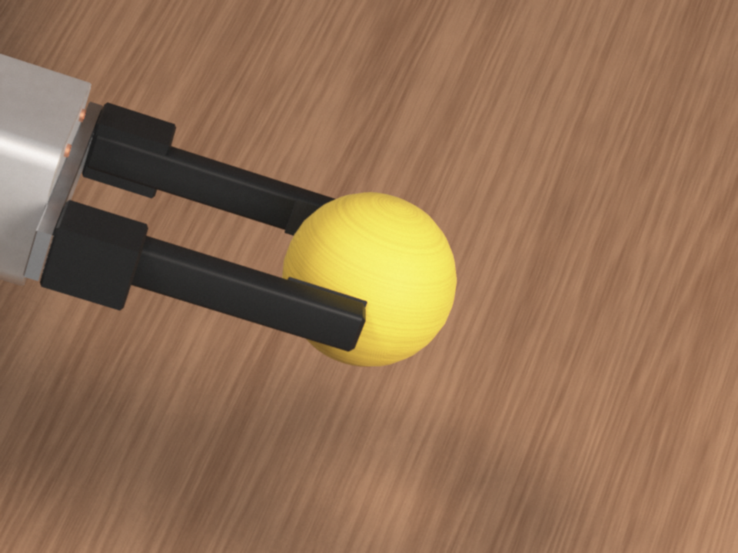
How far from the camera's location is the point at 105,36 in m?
1.059

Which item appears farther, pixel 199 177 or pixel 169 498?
pixel 169 498

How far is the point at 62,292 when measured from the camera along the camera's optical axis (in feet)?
1.918

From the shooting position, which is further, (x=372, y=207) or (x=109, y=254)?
(x=372, y=207)

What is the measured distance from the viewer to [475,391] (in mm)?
935

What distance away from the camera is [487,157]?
3.318 ft

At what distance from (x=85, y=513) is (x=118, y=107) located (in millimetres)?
303

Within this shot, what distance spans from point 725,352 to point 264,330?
25.8cm

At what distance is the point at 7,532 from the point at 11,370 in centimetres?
9.6

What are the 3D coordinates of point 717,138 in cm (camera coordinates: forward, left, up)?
(101.6, -20.9, 8.3)

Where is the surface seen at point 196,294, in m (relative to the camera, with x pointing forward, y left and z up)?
(0.597, 0.061, -0.006)

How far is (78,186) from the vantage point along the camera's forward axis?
3.297ft

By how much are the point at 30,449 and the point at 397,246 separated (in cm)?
37.6

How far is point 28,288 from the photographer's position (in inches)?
38.24

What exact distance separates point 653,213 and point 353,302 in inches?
16.58

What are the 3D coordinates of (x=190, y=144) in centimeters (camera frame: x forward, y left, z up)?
(101.8, 10.8, 7.9)

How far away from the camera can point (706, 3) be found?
1.066m

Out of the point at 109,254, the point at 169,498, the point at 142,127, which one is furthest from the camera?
the point at 169,498

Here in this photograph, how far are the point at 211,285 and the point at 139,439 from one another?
0.346m

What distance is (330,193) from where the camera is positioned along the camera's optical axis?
100.0 centimetres

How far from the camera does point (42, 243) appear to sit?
1.885 feet

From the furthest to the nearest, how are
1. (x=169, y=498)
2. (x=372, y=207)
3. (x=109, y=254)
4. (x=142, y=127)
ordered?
(x=169, y=498), (x=142, y=127), (x=372, y=207), (x=109, y=254)
